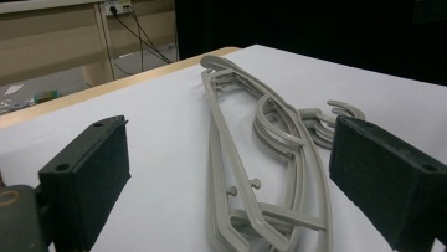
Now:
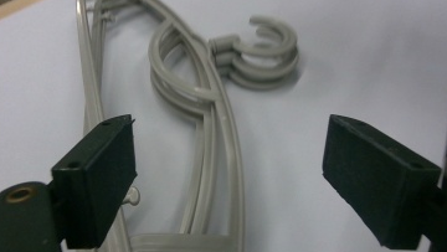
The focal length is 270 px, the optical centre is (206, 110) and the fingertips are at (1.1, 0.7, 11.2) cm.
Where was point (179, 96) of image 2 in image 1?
[276, 141]
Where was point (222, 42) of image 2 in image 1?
[308, 112]
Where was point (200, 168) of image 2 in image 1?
[293, 188]
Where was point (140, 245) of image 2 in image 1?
[264, 207]
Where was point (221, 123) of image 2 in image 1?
[309, 162]
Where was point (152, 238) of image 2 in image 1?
[270, 206]
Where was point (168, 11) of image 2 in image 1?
[267, 89]
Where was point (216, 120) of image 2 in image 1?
[305, 158]
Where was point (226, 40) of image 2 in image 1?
[311, 111]
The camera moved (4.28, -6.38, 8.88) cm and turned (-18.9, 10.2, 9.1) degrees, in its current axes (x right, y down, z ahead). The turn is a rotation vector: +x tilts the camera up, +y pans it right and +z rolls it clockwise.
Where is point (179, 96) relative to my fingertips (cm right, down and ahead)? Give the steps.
In image 1: (276, 141)
Lens distortion: small
With the camera's turn undone = (276, 141) rotated by (18.9, -10.2, -9.1) degrees = (224, 44)
Shift in y = 44 - 96 = -52 px
Pixels from centre = 44 - 110 = -66 px
Depth = (focal length · move down - pixels from centre · move ahead) / shift = (270 · (-6.38) - (-66) · 8.88) / (-52) = (-1722.6 - (-586.08)) / (-52) = -1136.52 / (-52) = 21.9 cm
Right of the camera = (x - centre x) · depth / focal length = (179 - 206) · 21.9 / 270 = -2.2 cm
Down from the camera = (y - centre y) · depth / focal length = (96 - 110) · 21.9 / 270 = -1.1 cm
Offset = (right, down, depth) - fingertips = (-2.2, -1.1, 21.9) - (1.1, 0.7, 11.2) = (-3.3, -1.8, 10.7) cm
Would the fingertips close on that exact spot? no
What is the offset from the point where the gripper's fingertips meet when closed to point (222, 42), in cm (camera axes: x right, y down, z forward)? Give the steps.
In image 1: (308, 112)
Lens distortion: small
With the camera's turn undone = (308, 112) rotated by (18.9, -10.2, -9.1) degrees = (252, 9)
Shift in y = 9 - 42 = -33 px
Pixels from centre = 9 - 110 = -101 px
Depth = (focal length · move down - pixels from centre · move ahead) / shift = (270 · (-6.38) - (-101) · 8.88) / (-33) = (-1722.6 - (-896.88)) / (-33) = -825.72 / (-33) = 25.0 cm
Right of the camera = (x - centre x) · depth / focal length = (222 - 206) · 25.0 / 270 = 1.5 cm
Down from the camera = (y - centre y) · depth / focal length = (42 - 110) · 25.0 / 270 = -6.3 cm
Offset = (right, down, depth) - fingertips = (1.5, -6.3, 25.0) - (1.1, 0.7, 11.2) = (0.4, -7.0, 13.8) cm
Would the fingertips close on that exact spot? no
